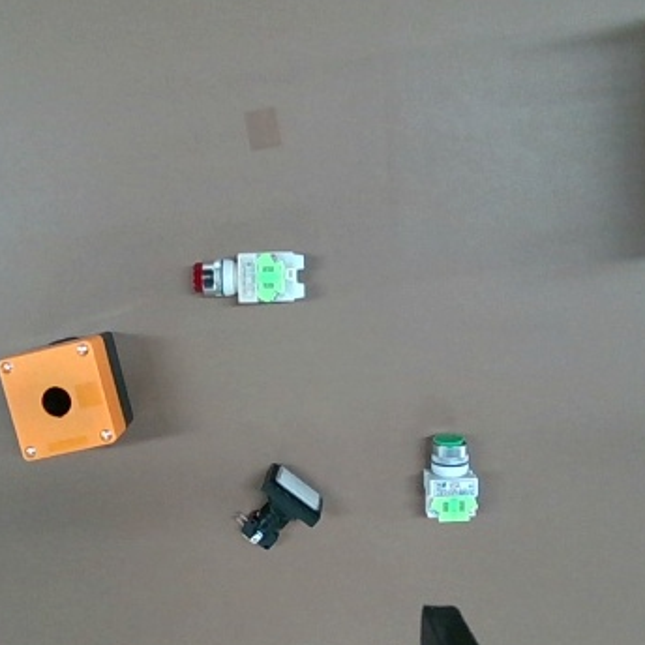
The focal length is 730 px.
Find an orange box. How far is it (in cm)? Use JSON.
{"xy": [66, 387], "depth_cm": 51.7}
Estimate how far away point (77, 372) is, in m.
0.515
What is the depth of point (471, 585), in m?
0.592
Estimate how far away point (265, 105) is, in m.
0.544
